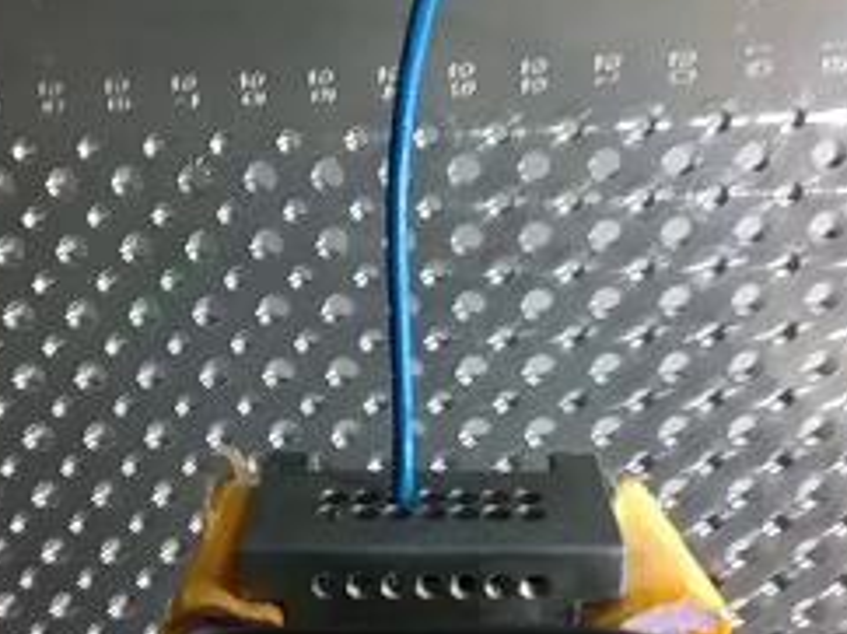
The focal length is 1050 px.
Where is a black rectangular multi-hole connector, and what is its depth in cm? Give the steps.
Pixel: (498, 551)
Edge pixels: (243, 541), (621, 541)
Size in the image = 621 − 243 = 378 px
Real size ≈ 4.0 cm
Distance from the camera = focal length × real size / size in the image = 1050 × 4.0 / 378 = 11.1 cm
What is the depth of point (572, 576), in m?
0.11
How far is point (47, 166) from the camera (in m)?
0.31
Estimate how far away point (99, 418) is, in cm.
33.3
